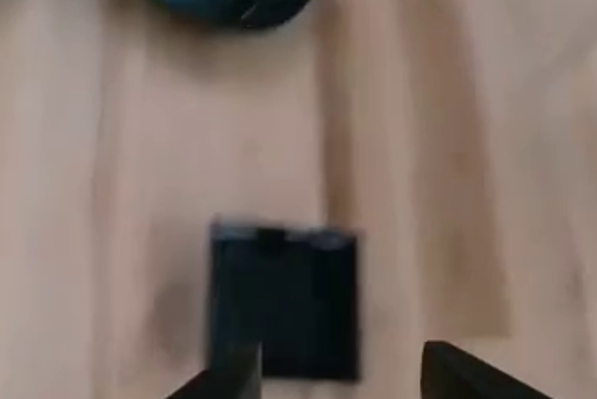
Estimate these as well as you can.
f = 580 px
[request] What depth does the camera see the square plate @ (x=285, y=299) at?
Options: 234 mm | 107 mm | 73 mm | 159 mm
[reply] 234 mm
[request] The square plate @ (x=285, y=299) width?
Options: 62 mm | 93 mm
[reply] 62 mm
